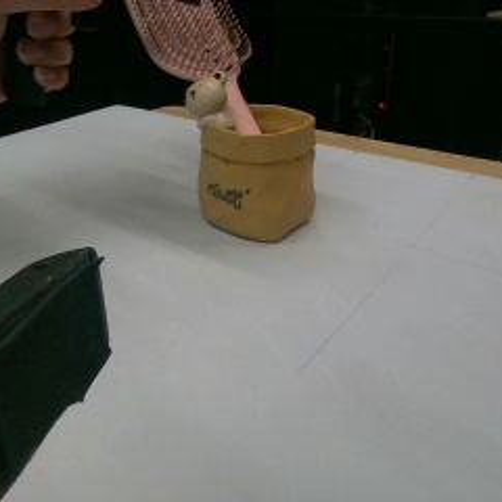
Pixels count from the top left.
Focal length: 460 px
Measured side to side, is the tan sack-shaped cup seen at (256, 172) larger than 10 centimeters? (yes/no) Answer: no
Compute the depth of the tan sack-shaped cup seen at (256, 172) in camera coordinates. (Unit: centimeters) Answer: Somewhere near 28.9 centimeters.
